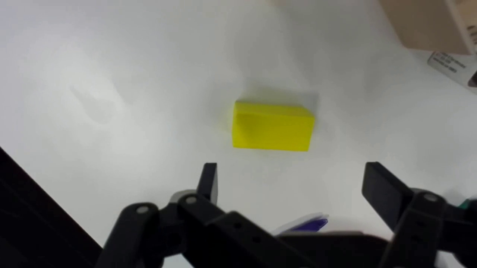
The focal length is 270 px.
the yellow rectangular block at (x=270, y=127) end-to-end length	2.4 in.
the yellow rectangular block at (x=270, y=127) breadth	1.4 in.
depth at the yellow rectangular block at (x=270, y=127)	8.0 in.
